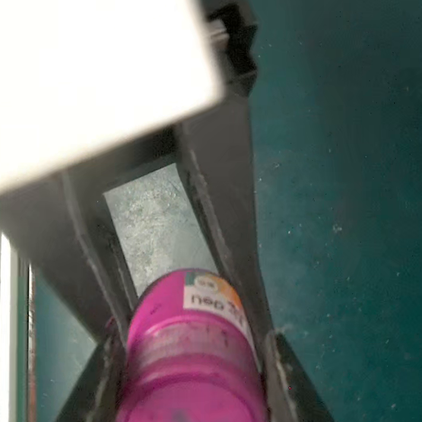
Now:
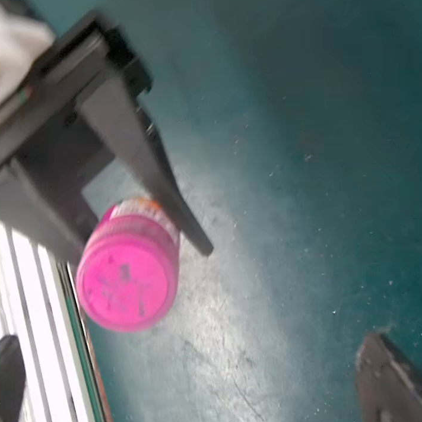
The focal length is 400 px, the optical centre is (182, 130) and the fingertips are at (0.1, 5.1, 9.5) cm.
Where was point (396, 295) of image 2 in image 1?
out of view
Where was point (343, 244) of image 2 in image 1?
[351, 342]
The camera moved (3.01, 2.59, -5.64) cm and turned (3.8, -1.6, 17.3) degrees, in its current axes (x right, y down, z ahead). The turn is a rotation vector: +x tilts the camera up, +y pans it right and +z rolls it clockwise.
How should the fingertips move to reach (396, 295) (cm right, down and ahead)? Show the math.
In image 1: out of view, so can't triangulate
Estimated depth ~ 28.7 cm
Right of the camera ~ 15.3 cm
Down from the camera ~ 11.0 cm
Offset = (right, down, depth) - fingertips = (15.3, 11.0, 28.7) - (0.1, 5.1, 9.5) = (15.2, 5.9, 19.2) cm
Between the fingers? no
